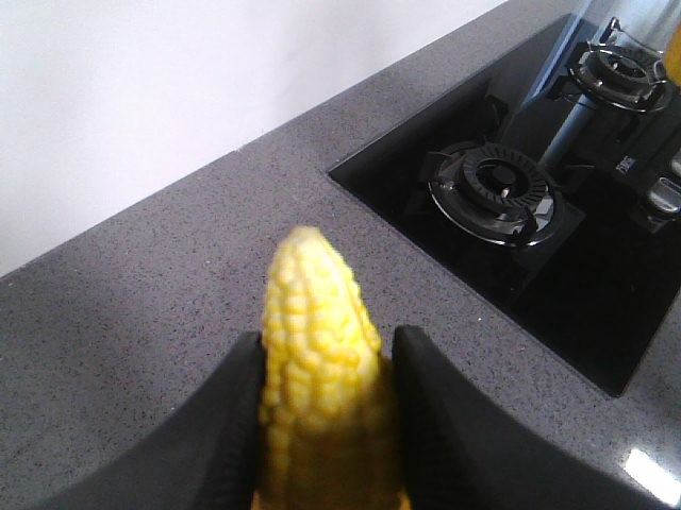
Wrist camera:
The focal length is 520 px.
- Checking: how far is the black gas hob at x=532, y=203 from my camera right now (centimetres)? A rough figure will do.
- Approximately 65 cm.
